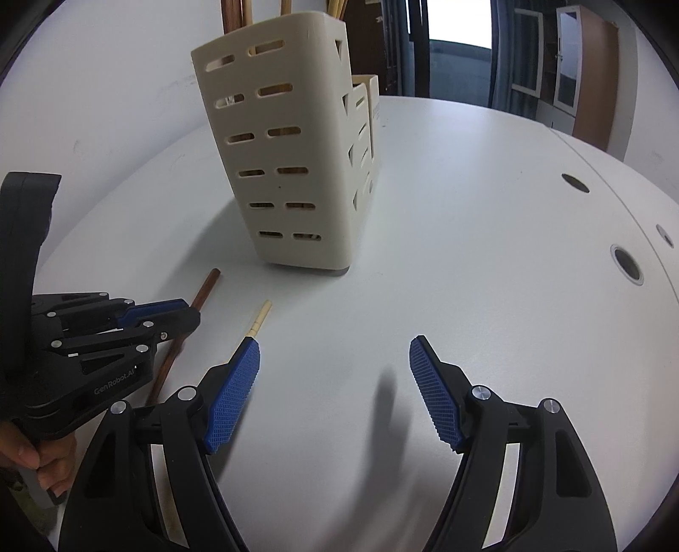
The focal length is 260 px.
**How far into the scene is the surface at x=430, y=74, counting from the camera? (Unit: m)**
Depth: 2.167 metres.

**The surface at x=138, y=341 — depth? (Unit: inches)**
About 4.0 inches.

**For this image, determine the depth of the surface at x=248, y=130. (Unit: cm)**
Maybe 11.3 centimetres.

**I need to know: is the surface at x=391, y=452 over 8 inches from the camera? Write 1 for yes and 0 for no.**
0

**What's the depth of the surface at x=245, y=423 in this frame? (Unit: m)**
Roughly 0.117 metres from the viewpoint.

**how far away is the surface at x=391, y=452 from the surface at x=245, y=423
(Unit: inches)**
Approximately 3.0 inches.

